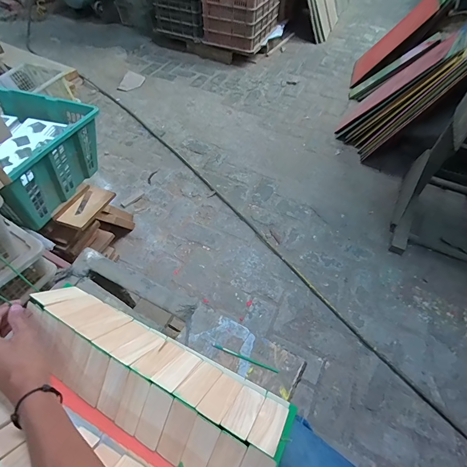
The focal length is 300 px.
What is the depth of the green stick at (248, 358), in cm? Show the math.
Edge pixels: (213, 345), (278, 372)
Real size ≈ 9.7 cm
Size in pixels = sqrt((278 - 213)^2 + (372 - 345)^2) = 70 px
Depth = focal length * real size / size in pixels = 300 * 9.7 / 70 = 41.6 cm
